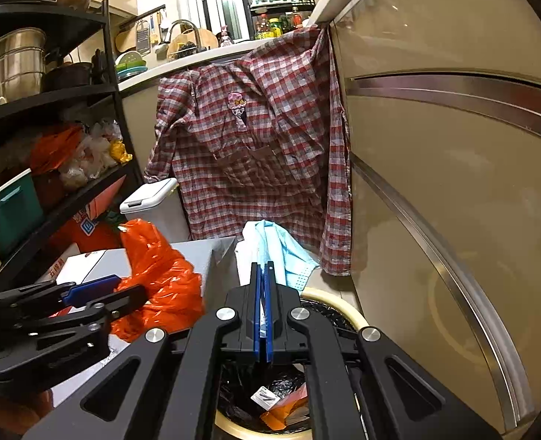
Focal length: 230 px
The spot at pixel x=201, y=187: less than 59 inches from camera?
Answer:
Yes
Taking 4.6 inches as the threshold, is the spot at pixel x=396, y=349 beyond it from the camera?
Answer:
No
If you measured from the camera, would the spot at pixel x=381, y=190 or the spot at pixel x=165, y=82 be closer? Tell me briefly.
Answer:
Should be the spot at pixel x=381, y=190.
